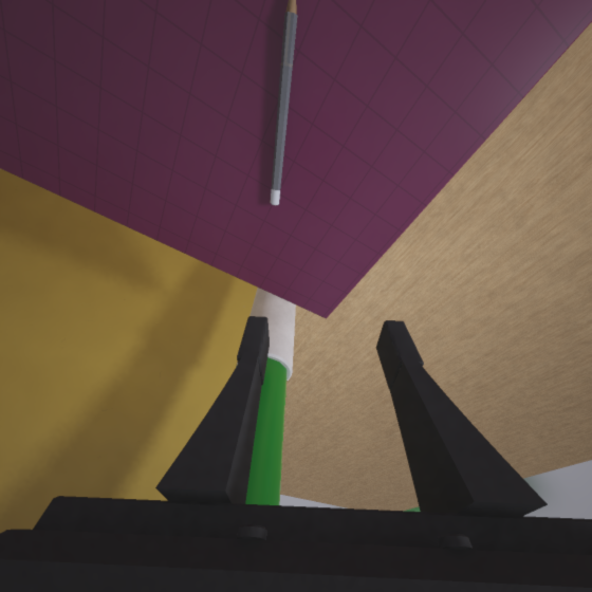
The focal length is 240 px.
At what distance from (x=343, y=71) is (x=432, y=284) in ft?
4.648

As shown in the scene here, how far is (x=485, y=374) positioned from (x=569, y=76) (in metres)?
1.796

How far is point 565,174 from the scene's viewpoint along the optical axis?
3.346 feet

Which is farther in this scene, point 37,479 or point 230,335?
point 230,335

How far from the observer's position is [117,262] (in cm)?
64.1

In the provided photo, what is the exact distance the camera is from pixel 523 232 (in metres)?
1.174

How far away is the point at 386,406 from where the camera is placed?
7.199 feet

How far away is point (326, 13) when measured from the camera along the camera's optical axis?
164mm

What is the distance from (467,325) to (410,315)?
1.289ft

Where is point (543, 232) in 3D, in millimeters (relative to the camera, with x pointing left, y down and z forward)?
(-1210, -312, 1171)

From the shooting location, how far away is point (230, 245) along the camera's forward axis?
0.271 m

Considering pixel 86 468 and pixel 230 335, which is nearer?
pixel 86 468

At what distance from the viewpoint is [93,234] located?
0.666 meters

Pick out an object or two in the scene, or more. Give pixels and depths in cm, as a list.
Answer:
- pencil (283, 97): 18.5 cm

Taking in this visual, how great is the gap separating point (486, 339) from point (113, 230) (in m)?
2.116

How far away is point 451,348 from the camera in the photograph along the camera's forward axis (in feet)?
5.561

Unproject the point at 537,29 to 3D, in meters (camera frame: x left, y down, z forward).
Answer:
(-0.166, -0.184, 0.165)

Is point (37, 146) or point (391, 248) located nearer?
point (37, 146)
